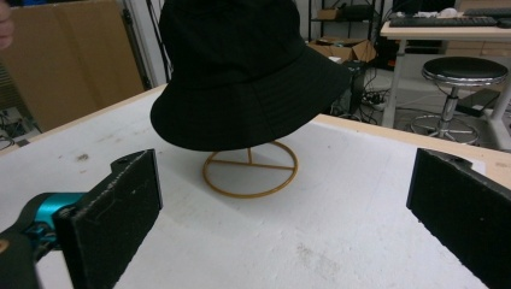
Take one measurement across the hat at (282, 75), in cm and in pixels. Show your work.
True size: about 20.6 cm
Edges: (172, 75), (350, 75)
Size in the image = 350 - 172 = 178 px
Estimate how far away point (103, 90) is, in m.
1.71
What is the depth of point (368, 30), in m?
2.63
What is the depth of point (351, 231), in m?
0.31
